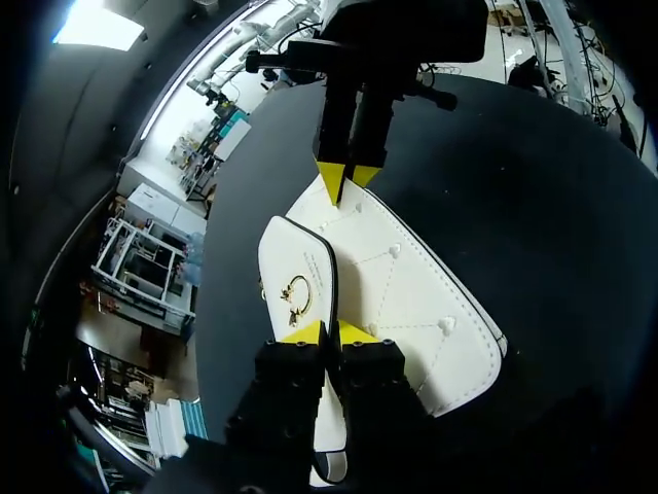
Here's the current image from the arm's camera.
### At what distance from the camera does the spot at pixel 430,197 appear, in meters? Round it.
Approx. 0.17 m.

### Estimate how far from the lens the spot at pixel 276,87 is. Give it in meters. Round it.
Approx. 3.75 m.

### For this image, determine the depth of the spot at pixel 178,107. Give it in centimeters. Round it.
Approx. 348 cm.

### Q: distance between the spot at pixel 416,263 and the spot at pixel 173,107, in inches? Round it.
Approx. 237 in.

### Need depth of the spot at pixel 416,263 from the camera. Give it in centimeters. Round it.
Approx. 10 cm.

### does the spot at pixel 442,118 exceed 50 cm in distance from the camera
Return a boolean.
False

